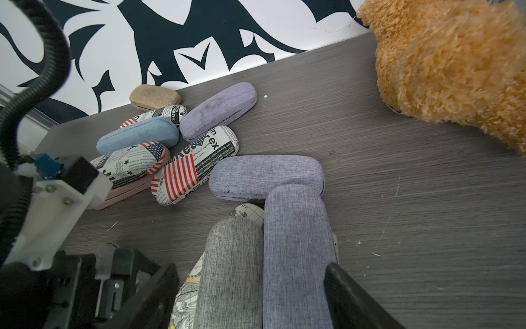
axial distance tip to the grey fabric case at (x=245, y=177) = 0.147 meters.
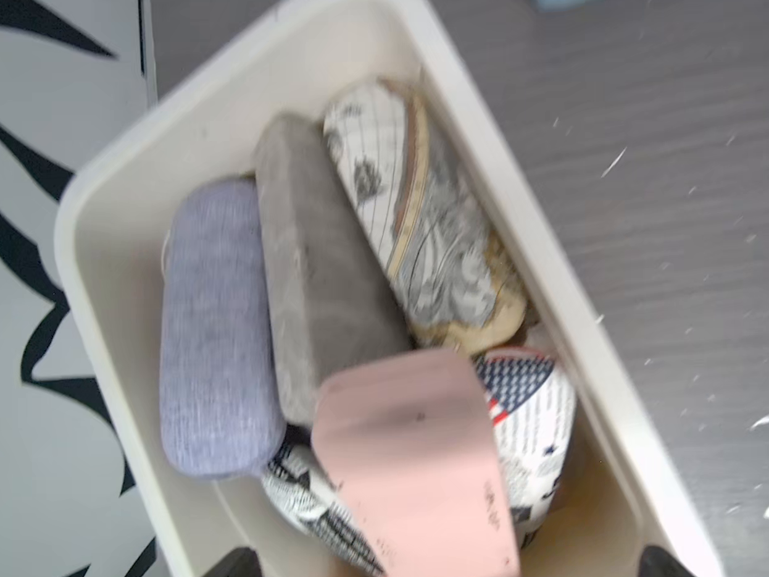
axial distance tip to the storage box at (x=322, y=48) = 0.176 meters.
